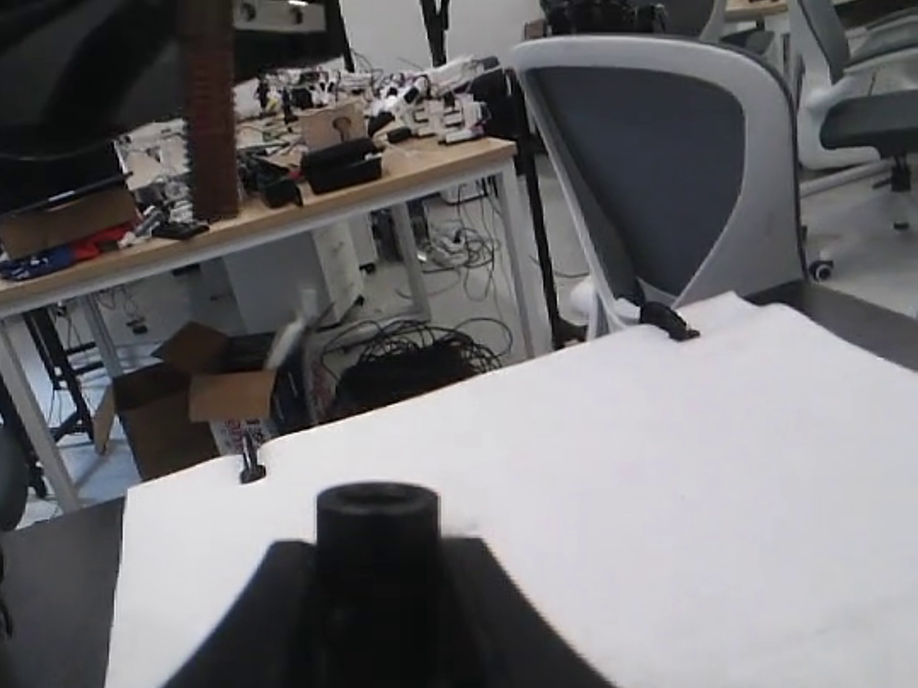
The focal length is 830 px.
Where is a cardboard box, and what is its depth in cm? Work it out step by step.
Location: (29, 232)
Edge pixels: (1, 240), (135, 205)
Apparent size = sqrt((135 - 1)^2 + (240 - 205)^2) = 138 px
Real size: about 28.2 cm
Distance = focal length * real size / apparent size = 830 * 28.2 / 138 = 169.6 cm
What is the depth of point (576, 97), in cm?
111.1
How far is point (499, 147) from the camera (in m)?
1.825
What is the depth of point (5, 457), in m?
1.710
